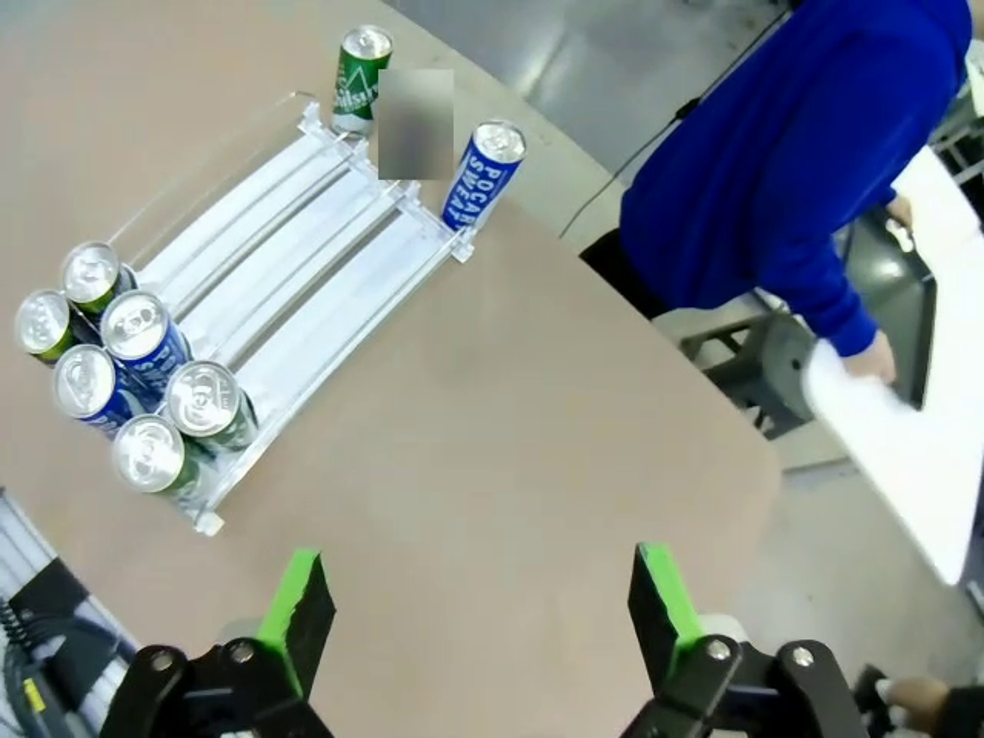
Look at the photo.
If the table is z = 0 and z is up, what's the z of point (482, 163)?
11.5cm
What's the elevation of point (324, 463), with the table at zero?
0.0cm
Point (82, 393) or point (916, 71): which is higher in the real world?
Point (916, 71)
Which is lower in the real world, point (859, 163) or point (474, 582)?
Point (474, 582)
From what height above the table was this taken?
50.5cm
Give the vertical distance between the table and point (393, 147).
4.5cm
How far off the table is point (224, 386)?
14.0cm
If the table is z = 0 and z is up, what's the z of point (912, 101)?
32.9cm
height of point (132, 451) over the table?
14.1cm
